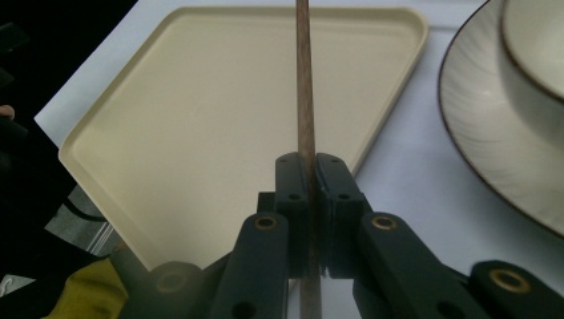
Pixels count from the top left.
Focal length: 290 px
The camera is separated from the chopstick at (303,87) by 12.1 centimetres.
The camera is separated from pixel (554,229) by 10.7 centimetres.
The camera is separated from pixel (550,262) by 12.7 centimetres.
The camera is separated from pixel (483,153) by 13.7 centimetres.
